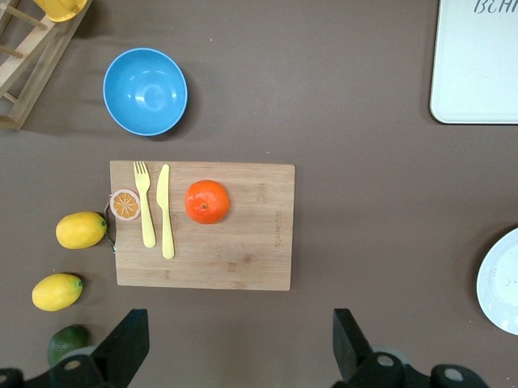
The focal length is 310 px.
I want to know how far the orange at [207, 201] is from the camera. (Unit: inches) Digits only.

20.1

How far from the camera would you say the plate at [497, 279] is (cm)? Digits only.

59.0

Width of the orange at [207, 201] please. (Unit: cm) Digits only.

7.3

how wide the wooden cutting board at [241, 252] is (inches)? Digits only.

12.8

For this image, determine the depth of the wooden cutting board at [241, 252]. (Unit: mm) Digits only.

586

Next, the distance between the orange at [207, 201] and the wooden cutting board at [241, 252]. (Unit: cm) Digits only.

13.3

